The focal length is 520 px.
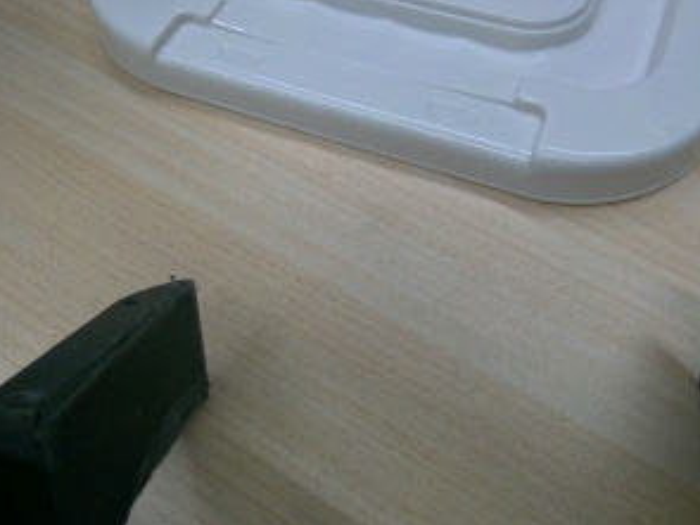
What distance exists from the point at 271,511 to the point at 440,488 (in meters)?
0.029

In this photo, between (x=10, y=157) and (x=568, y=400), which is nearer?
(x=568, y=400)

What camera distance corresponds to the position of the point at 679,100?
0.344 feet

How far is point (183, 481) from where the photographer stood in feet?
0.304

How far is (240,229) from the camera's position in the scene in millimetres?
116

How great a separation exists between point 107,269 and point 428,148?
73 millimetres

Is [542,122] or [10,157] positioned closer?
[542,122]

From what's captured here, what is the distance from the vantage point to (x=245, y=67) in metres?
0.124

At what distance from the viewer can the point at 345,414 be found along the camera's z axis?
9.5 cm

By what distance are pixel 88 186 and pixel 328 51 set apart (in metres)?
0.064

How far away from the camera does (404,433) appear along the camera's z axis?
92mm

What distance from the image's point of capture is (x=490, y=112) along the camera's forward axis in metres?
0.111

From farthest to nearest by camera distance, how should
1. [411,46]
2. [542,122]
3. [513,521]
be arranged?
[411,46] → [542,122] → [513,521]

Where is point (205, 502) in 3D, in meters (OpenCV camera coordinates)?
(-0.024, 0.041, 0.091)

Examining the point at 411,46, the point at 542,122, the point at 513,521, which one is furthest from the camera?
the point at 411,46

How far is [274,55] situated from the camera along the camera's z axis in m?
0.125

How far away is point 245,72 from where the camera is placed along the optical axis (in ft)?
0.405

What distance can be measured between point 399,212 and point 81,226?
0.230ft

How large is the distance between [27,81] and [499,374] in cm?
14.0

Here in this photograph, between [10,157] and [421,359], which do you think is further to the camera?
[10,157]

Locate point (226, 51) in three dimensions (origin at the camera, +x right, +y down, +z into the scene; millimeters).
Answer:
(-29, -51, 127)

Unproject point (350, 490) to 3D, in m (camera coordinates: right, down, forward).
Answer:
(0.000, 0.039, 0.089)
